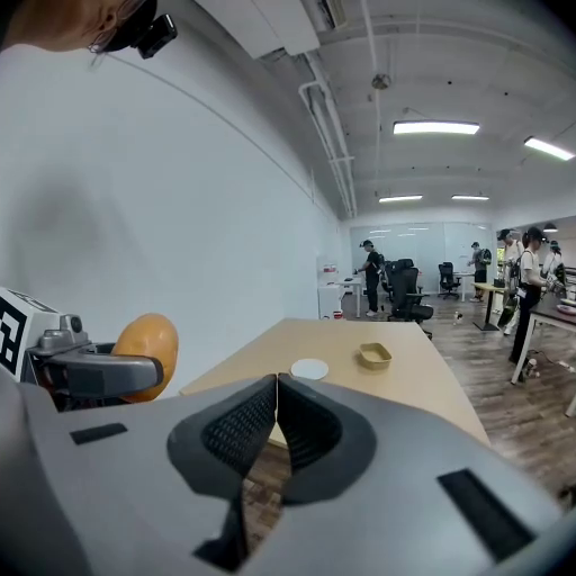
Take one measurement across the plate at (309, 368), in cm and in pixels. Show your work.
Physical size ≈ 15.8 cm
Edge pixels: (289, 369), (329, 369)
Size in the image = 329 − 289 = 40 px
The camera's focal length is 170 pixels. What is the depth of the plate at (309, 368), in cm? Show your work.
Depth = focal length × physical size ÷ size in the image = 170 × 15.8 ÷ 40 = 67.2 cm
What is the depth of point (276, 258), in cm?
127.3
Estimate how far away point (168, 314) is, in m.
0.535
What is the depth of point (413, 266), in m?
2.715
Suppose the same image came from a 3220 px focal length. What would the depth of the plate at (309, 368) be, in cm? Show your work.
Depth = focal length × physical size ÷ size in the image = 3220 × 15.8 ÷ 40 = 1271.9 cm
